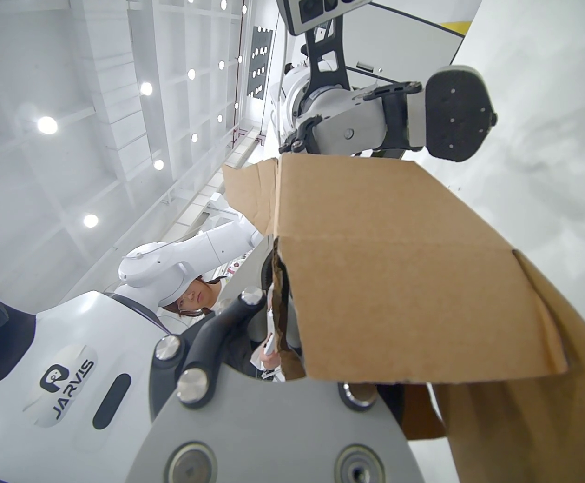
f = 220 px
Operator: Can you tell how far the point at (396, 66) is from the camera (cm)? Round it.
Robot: Looks like 108 cm.
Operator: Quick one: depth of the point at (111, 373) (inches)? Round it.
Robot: The point at (111, 373) sits about 11 in away.
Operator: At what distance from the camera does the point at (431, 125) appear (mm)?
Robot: That's 142 mm.
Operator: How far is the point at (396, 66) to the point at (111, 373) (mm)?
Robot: About 1574 mm.
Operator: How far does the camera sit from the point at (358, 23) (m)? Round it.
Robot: The camera is 1.03 m from the point at (358, 23).
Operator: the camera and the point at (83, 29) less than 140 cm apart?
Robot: No
